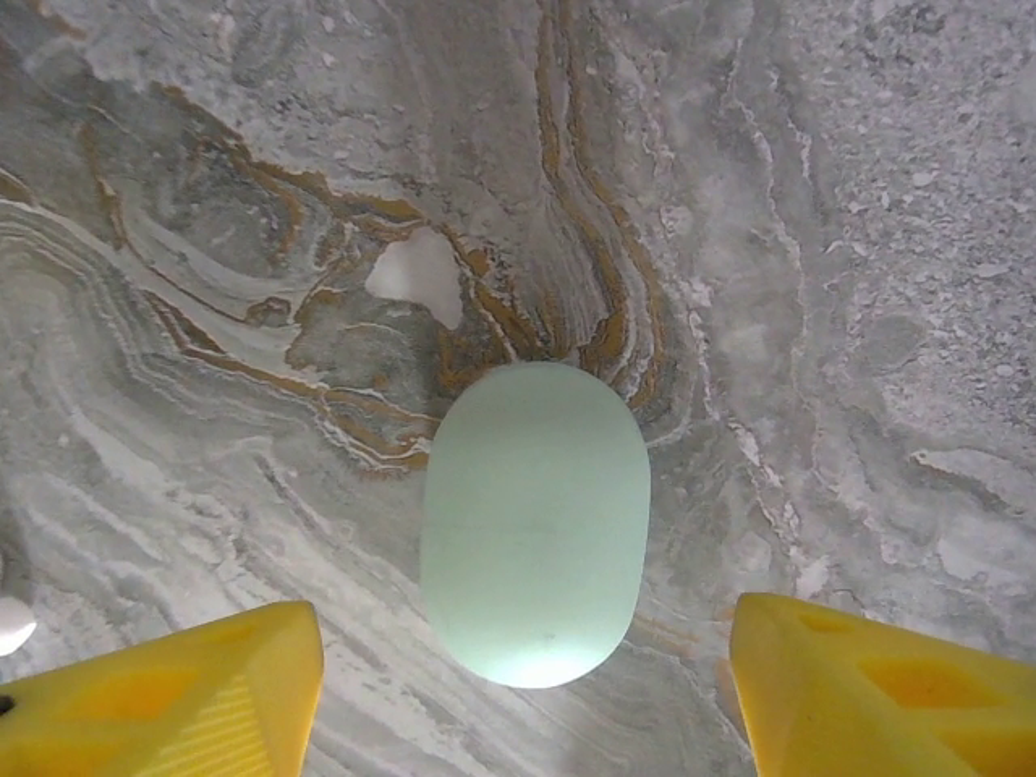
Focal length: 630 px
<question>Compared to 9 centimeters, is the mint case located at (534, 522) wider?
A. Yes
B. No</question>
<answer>B. No</answer>
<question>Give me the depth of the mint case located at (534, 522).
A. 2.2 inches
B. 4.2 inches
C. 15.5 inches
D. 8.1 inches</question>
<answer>B. 4.2 inches</answer>
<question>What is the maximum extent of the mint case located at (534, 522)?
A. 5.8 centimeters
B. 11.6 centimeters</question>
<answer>A. 5.8 centimeters</answer>
